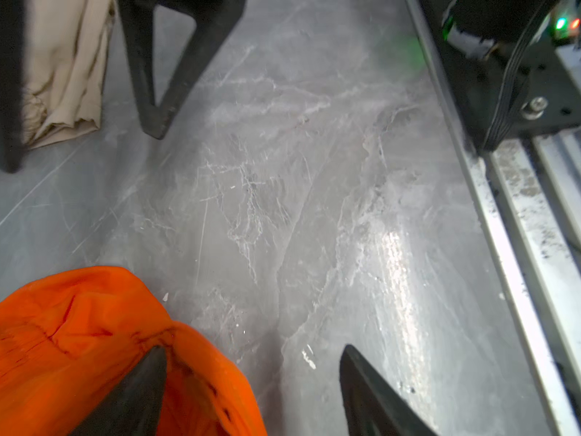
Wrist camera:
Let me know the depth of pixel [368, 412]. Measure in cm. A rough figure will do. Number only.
8

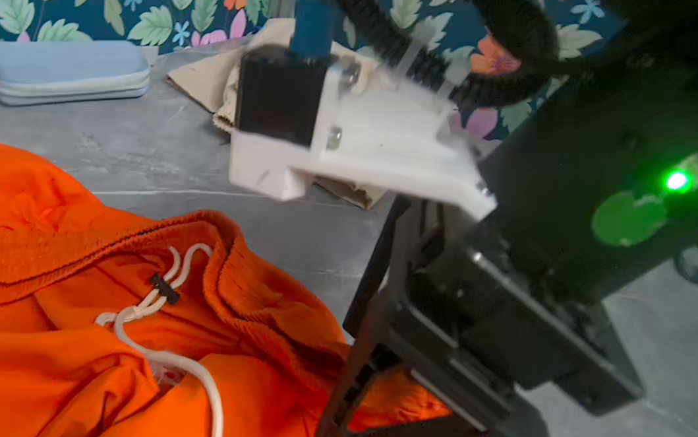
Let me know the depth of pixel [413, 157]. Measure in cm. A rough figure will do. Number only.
16

